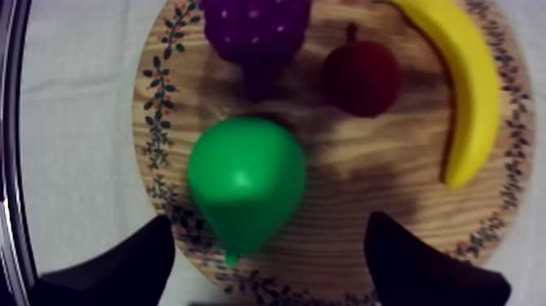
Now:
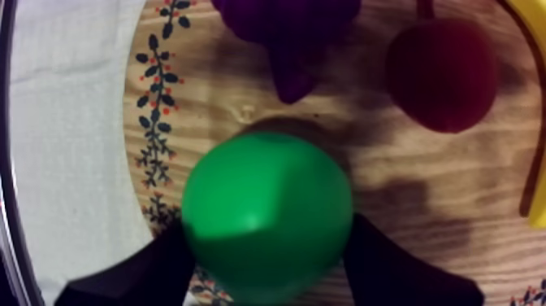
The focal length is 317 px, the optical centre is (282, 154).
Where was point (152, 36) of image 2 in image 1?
[155, 57]
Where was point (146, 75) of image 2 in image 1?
[151, 86]
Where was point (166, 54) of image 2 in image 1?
[167, 70]
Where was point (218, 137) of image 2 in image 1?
[205, 130]
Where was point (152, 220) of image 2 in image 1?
[154, 196]
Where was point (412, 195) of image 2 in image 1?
[350, 168]
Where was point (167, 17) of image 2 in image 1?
[167, 44]
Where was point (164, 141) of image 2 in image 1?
[165, 134]
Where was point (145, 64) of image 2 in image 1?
[150, 78]
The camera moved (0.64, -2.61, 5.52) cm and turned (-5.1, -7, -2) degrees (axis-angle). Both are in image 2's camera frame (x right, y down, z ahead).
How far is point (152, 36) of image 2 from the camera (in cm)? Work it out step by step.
In image 1: (155, 57)
Lens distortion: too large to triangulate
Estimated depth ≈ 14.2 cm
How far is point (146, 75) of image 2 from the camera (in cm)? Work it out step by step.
In image 1: (151, 86)
Lens distortion: too large to triangulate
Estimated depth ≈ 14.4 cm
